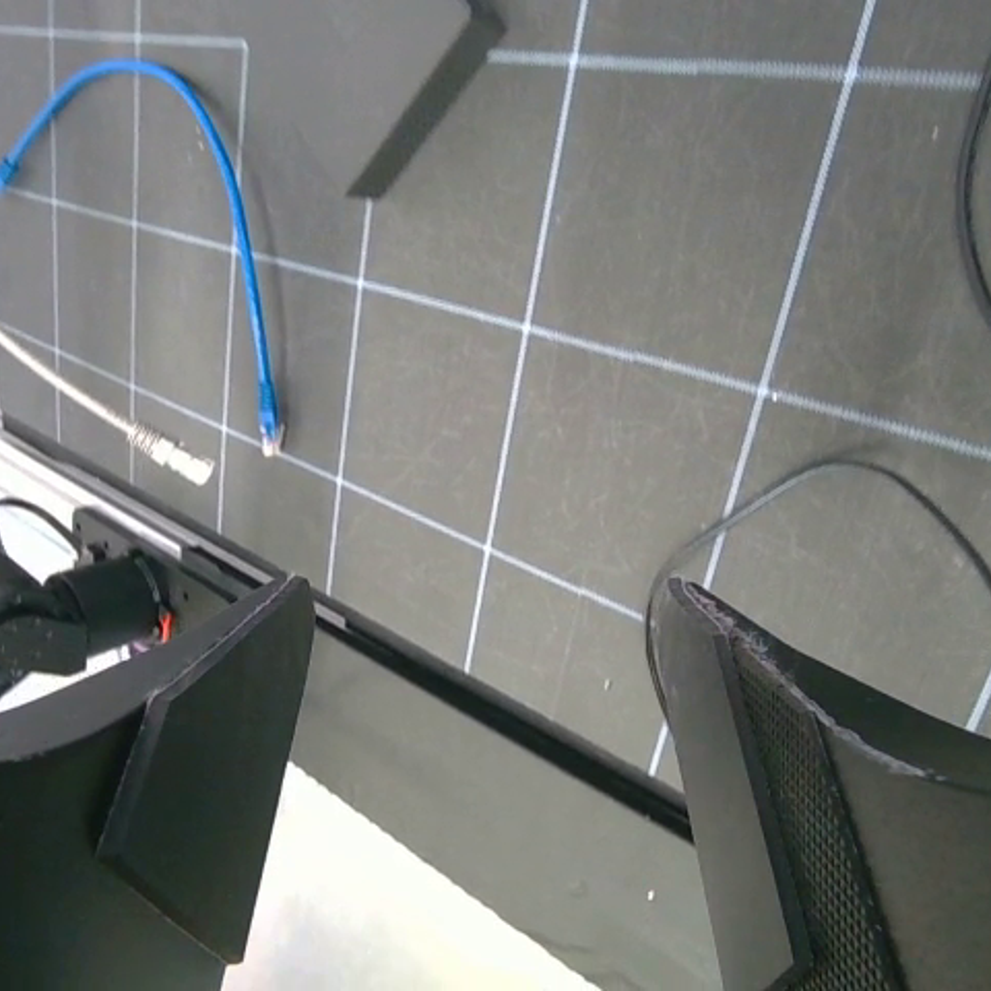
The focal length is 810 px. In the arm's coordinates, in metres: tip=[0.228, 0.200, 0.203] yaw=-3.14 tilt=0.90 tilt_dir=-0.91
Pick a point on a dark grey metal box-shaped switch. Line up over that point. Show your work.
Dark grey metal box-shaped switch: pixel (372, 73)
Where the gripper would land: (802, 462)
Offset right in the image ≈ -0.186 m
Offset up in the image ≈ 0.156 m
Image right, in the arm's axes = (cos(yaw), sin(yaw)) = (cos(-3.14), sin(-3.14)) = (-1.000, -0.002)
Image up, in the arm's axes = (-sin(yaw), cos(yaw)) = (0.002, -1.000)
Move = offset right × image right + offset up × image up = -0.186 × (-1.000, -0.002) + 0.156 × (0.002, -1.000) = (0.186, -0.156) m
Goal = tip + move = (0.228, 0.200) + (0.186, -0.156) = (0.414, 0.044) m
Distance to move = √(0.186² + (-0.156)²) = 0.243 m
Already lined up (within 0.02 m)? 0.243 ≥ 0.02, so no
